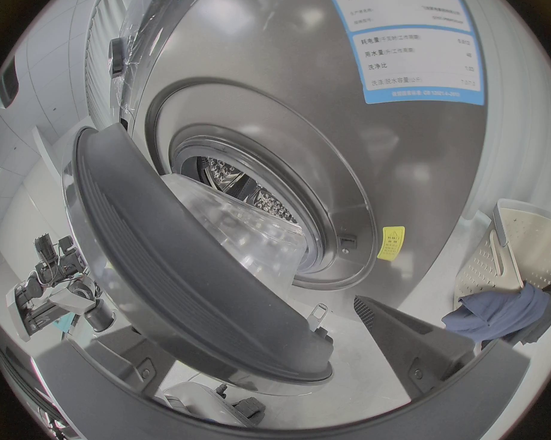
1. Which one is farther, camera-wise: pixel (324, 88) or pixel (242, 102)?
Pixel (242, 102).
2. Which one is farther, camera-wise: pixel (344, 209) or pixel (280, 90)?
Pixel (344, 209).
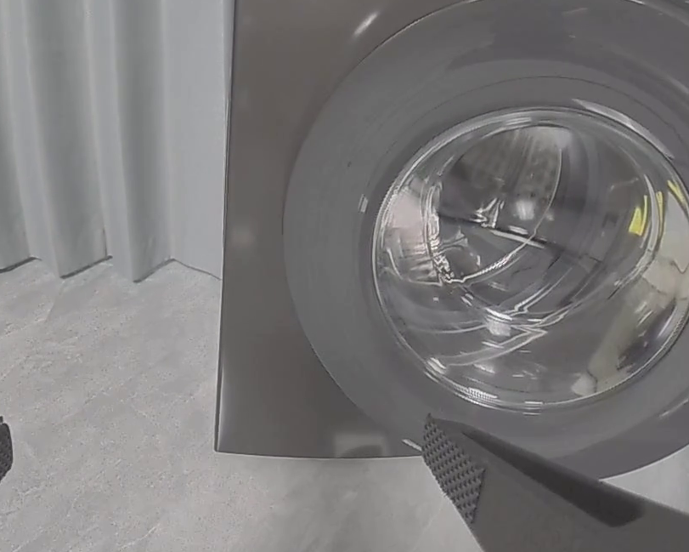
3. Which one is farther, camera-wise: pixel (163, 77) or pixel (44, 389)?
Pixel (163, 77).
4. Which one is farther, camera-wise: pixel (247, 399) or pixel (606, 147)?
Pixel (247, 399).
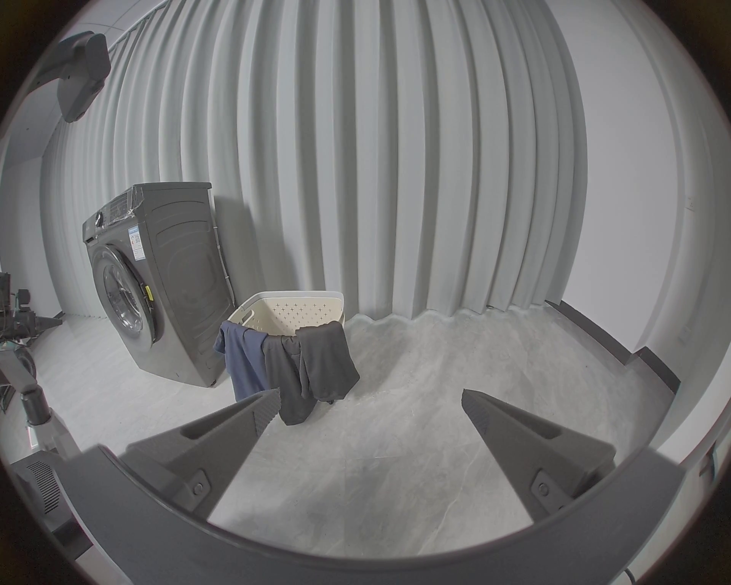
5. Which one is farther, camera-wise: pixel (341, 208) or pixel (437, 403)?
Pixel (341, 208).
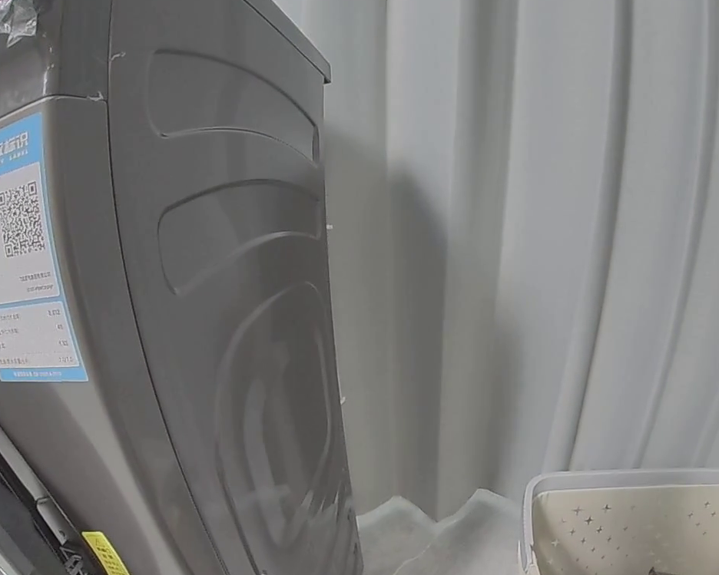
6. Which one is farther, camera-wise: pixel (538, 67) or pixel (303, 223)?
Pixel (538, 67).
